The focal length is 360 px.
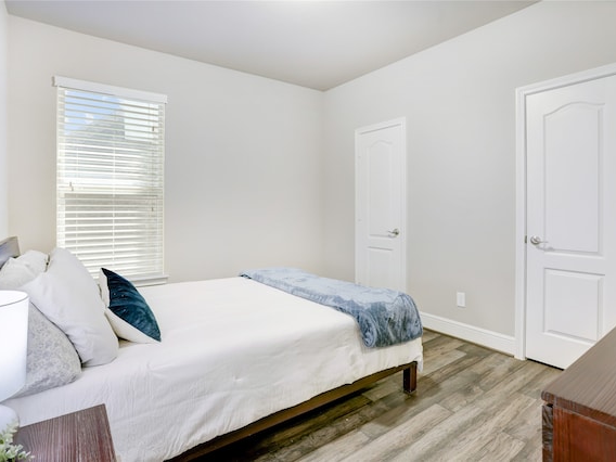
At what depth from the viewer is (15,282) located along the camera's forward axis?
1.49 metres

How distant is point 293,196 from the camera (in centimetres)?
448

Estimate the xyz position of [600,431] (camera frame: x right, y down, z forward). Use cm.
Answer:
(50, 34, 60)

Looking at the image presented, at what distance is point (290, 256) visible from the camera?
4.49m

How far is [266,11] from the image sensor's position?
2781 millimetres

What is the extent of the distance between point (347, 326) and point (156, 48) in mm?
3142

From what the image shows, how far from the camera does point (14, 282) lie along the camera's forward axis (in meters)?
1.49

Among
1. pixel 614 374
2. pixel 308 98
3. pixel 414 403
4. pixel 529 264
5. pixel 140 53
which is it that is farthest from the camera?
pixel 308 98

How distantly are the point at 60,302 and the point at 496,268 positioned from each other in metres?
2.95

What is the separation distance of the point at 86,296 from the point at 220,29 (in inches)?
99.2

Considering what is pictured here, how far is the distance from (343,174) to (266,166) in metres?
0.94

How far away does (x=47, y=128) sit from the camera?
3089mm

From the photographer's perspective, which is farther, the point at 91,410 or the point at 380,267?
the point at 380,267

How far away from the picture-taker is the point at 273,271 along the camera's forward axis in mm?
3128

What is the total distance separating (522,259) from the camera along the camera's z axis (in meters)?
2.78

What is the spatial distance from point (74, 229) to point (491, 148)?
143 inches

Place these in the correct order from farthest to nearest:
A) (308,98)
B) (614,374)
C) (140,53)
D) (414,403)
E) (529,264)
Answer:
(308,98) > (140,53) > (529,264) > (414,403) > (614,374)

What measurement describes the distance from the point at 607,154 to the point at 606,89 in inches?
16.9

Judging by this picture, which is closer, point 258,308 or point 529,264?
point 258,308

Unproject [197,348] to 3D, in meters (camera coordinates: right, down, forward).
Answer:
(-0.48, 0.51, 1.59)

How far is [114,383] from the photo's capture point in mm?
1354

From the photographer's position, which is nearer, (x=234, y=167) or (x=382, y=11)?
(x=382, y=11)

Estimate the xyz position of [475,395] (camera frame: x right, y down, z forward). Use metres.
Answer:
(1.06, 1.03, 2.25)
